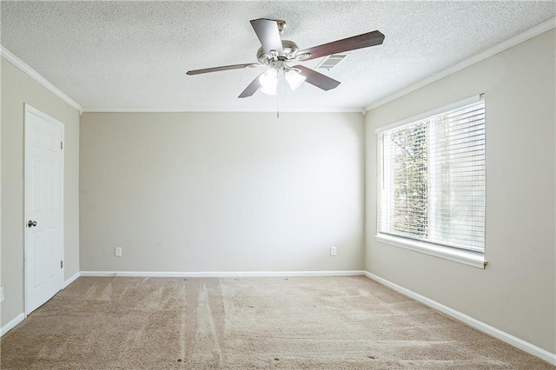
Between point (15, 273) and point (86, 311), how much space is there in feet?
2.37

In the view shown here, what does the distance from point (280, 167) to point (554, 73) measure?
3152 mm

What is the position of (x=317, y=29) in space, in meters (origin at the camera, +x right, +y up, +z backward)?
(0.28, 1.11, -2.47)

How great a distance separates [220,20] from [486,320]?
3.16 m

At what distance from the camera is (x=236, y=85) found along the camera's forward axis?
378 centimetres

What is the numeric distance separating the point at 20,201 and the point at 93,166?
1.63 m

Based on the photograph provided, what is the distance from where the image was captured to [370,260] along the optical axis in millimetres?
4742

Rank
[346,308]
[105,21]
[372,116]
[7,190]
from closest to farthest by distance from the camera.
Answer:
[105,21]
[7,190]
[346,308]
[372,116]

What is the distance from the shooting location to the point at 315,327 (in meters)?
3.02

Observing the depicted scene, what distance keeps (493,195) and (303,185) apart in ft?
8.12

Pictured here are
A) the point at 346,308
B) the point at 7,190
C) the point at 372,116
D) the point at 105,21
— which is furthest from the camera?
the point at 372,116

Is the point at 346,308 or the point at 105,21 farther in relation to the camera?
the point at 346,308

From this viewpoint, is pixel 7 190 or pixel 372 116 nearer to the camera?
pixel 7 190

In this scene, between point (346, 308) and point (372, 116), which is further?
point (372, 116)

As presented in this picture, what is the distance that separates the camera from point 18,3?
212cm

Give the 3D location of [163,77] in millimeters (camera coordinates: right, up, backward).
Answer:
(-1163, 1092, -3512)

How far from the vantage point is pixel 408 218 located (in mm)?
4047

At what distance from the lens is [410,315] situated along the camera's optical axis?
3293mm

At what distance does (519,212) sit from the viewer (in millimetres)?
2631

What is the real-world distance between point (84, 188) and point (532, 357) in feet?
16.9

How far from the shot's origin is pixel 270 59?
2.32 metres

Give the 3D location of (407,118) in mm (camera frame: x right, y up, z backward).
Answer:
(1484, 759, -3943)

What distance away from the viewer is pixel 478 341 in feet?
8.98
